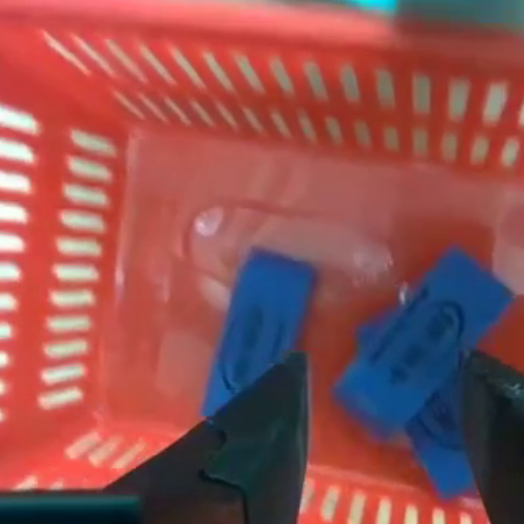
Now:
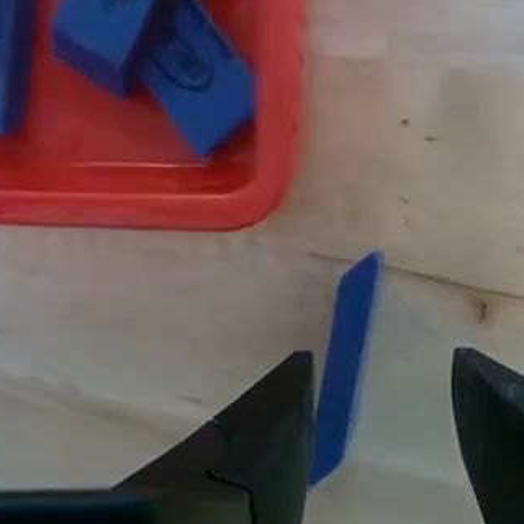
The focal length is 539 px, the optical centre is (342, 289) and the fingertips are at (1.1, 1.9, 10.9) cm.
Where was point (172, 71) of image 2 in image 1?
[431, 425]
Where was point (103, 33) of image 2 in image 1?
[387, 403]
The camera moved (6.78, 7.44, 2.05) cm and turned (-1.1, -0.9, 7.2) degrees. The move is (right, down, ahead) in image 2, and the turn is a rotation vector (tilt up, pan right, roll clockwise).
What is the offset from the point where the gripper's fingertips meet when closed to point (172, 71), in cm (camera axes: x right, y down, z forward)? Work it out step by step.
Same point in image 1: (431, 425)
Lens distortion: small
Without the rotation = (431, 425) rotated by (1.1, 0.9, -7.2) degrees = (455, 402)
Shift in y = 402 − 71 = 331 px
Pixels from centre = 402 − 289 = 113 px
Depth = (focal length × move down − pixels from centre × move ahead) / shift = (539 × 7.44 − 113 × 2.05) / 331 = (4010.16 − 231.65) / 331 = 3778.51 / 331 = 11.4 cm
Right of the camera = (x − centre x) × depth / focal length = (172 − 342) × 11.4 / 539 = -3.6 cm
Down from the camera = (y − centre y) × depth / focal length = (71 − 289) × 11.4 / 539 = -4.6 cm
Offset = (right, down, depth) − fingertips = (-3.6, -4.6, 11.4) − (1.1, 1.9, 10.9) = (-4.7, -6.5, 0.5) cm
If I closed now, would that point be between the fingertips? no
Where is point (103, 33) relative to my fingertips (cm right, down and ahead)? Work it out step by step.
Same point in image 1: (387, 403)
Lens distortion: small
Without the rotation = (387, 403) rotated by (1.1, 0.9, -7.2) degrees = (409, 385)
Shift in y = 385 − 33 = 352 px
Pixels from centre = 385 − 289 = 96 px
Depth = (focal length × move down − pixels from centre × move ahead) / shift = (539 × 7.44 − 96 × 2.05) / 352 = (4010.16 − 196.8) / 352 = 3813.36 / 352 = 10.8 cm
Right of the camera = (x − centre x) × depth / focal length = (103 − 342) × 10.8 / 539 = -4.8 cm
Down from the camera = (y − centre y) × depth / focal length = (33 − 289) × 10.8 / 539 = -5.1 cm
Offset = (right, down, depth) − fingertips = (-4.8, -5.1, 10.8) − (1.1, 1.9, 10.9) = (-5.9, -7.0, -0.1) cm
If I closed now, would that point be between the fingertips? no
